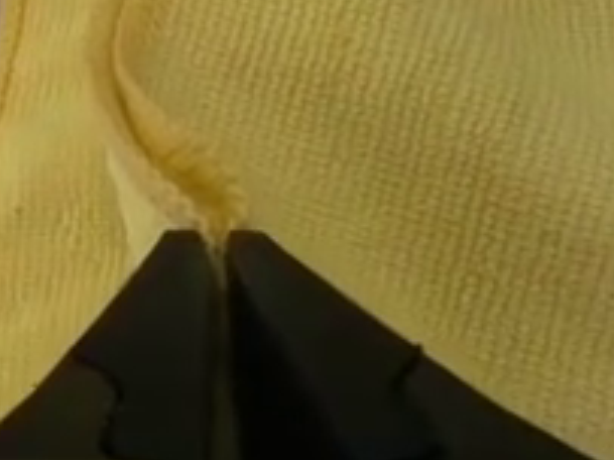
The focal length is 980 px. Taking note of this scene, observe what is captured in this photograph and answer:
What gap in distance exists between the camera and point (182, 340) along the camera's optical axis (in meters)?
0.077

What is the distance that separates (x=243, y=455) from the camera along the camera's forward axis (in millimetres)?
92

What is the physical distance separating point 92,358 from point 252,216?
0.243 feet

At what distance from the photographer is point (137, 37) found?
15.3 cm

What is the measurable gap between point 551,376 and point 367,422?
8.6cm

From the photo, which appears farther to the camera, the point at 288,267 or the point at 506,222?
the point at 506,222

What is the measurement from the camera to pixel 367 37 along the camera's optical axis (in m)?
0.157

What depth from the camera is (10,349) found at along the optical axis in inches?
6.02

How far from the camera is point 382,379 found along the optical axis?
74mm

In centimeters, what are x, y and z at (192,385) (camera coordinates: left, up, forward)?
(0.8, -1.1, 7.0)

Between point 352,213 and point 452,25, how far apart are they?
3.5 cm

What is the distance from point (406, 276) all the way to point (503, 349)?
0.054 feet

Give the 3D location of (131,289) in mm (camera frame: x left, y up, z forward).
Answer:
(16, -5, 88)

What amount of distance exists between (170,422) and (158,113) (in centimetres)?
8.7

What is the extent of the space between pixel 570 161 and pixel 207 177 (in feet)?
0.183

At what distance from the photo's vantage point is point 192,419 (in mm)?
66

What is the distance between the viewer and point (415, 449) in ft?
0.213

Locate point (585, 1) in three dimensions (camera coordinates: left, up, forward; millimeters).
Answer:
(-45, 38, 168)

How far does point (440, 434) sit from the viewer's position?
0.219 feet
